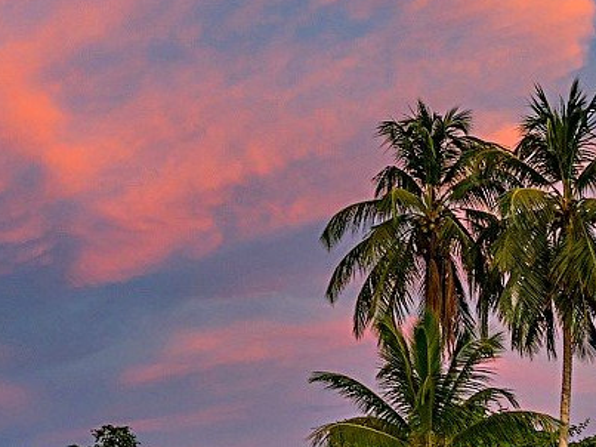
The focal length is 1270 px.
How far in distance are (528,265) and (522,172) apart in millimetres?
2873

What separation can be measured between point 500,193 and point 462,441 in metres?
8.08

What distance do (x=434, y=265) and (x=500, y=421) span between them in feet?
18.1

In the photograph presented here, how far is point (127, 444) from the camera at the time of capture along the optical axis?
165ft

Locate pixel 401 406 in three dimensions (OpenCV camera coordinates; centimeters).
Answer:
(253, 448, 3127)

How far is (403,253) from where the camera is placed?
34.9 m

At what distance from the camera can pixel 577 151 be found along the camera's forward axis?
33.9 m

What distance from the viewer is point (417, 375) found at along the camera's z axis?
1227 inches

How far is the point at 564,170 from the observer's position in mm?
33819

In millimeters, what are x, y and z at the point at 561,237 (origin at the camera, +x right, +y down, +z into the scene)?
(6775, 379, 33347)

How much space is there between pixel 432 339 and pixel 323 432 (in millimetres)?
3499

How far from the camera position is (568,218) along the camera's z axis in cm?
3334

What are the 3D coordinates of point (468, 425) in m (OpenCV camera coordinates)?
(4.10, 4.89, 30.91)

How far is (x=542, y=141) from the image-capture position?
34190 mm

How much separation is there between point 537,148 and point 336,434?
31.7ft

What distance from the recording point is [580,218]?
33.1 m

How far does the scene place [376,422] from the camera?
31.0m
